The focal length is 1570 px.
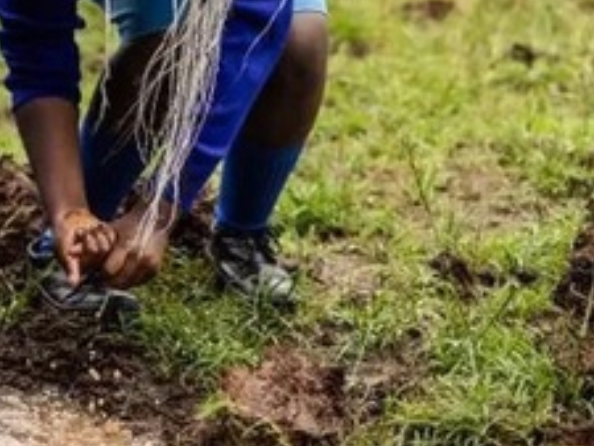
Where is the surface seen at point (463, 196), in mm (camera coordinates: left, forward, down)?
(-415, 4110, -70)

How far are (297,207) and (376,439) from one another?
3.98ft

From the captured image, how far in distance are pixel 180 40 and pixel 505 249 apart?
1.15 meters

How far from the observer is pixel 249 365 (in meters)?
3.11

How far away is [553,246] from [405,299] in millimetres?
442

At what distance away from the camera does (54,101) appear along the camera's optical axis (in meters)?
2.96

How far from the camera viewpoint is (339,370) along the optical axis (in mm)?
3015

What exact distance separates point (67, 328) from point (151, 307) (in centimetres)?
19

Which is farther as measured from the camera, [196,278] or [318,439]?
[196,278]

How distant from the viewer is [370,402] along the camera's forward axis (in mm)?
2957

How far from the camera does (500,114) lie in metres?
4.71

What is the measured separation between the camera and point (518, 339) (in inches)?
125

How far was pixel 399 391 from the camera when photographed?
119 inches

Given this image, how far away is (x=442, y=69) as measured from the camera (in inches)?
202

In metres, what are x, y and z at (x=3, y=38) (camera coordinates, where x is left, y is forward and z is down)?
(0.57, 3.01, -0.36)

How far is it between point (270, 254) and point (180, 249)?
0.84 ft

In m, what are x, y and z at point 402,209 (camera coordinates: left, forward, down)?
(-0.26, 4.02, -0.04)

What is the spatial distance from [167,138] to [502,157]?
1.73 metres

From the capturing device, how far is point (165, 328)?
324 cm
